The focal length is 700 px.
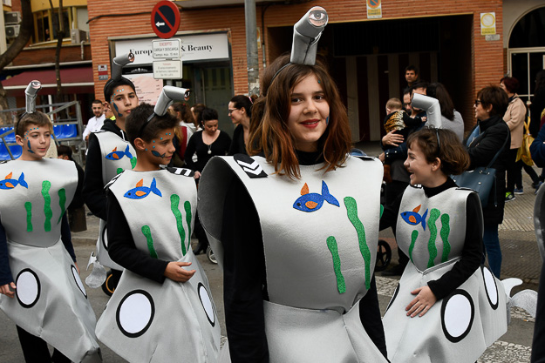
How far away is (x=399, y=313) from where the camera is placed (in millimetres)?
3442

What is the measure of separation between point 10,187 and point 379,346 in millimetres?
3006

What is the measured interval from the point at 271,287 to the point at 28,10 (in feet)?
58.9

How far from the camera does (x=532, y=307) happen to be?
2.11 metres

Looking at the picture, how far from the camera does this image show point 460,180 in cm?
573

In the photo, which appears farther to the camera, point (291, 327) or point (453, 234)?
point (453, 234)

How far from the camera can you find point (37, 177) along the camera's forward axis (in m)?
4.66

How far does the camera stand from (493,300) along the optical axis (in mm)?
3596

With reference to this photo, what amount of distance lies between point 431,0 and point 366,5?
154 cm

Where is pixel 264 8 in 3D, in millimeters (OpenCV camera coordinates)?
(-185, -4283, 17683)

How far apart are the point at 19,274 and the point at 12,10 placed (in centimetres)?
3721

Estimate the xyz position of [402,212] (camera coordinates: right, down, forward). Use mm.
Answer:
(703, 170, 3773)

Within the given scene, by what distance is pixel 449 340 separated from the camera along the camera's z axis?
329 cm

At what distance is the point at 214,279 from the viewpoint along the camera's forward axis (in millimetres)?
7900

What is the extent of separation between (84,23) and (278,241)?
34.2m

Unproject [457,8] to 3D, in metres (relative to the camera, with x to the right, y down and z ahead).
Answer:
(4.42, -4.14, 16.88)

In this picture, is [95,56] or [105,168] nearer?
[105,168]

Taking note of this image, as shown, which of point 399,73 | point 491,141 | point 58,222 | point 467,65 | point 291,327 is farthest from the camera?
point 399,73

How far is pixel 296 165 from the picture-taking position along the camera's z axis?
7.42 feet

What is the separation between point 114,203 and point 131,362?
849mm

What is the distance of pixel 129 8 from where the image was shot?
728 inches

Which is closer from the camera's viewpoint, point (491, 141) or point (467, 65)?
point (491, 141)

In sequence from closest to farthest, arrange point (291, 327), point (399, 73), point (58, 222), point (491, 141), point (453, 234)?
point (291, 327) → point (453, 234) → point (58, 222) → point (491, 141) → point (399, 73)
